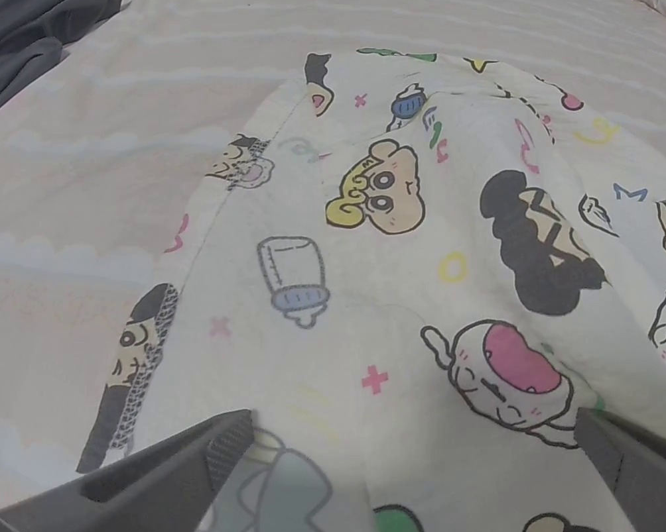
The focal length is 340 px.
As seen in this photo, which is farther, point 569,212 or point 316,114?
point 316,114

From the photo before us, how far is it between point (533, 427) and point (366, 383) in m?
0.052

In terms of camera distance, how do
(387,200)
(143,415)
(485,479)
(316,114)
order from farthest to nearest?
(316,114), (387,200), (143,415), (485,479)

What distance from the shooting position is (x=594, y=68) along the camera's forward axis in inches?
8.85

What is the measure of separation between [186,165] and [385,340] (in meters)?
0.124

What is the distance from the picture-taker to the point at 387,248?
4.92 inches

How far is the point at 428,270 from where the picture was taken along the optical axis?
0.387 feet

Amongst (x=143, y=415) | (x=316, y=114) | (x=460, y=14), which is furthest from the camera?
(x=460, y=14)

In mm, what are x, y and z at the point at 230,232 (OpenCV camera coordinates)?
(-40, -12, 134)

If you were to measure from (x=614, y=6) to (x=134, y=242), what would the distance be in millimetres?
827

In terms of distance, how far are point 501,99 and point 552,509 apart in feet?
0.467

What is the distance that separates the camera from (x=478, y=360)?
9.8cm

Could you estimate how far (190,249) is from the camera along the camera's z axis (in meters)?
0.131

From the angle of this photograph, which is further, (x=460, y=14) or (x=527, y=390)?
(x=460, y=14)

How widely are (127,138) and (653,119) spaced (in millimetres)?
368

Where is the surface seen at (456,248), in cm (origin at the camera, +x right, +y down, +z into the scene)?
(4.5, -0.6, 12.1)

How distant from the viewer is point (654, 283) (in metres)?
0.096

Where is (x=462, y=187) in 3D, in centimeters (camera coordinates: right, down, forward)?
(4.5, -2.8, 11.2)

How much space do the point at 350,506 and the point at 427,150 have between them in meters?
0.127

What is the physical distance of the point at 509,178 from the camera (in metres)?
0.095

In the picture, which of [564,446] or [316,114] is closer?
[564,446]

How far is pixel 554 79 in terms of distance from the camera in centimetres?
20.6

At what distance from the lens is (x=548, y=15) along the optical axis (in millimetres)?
308
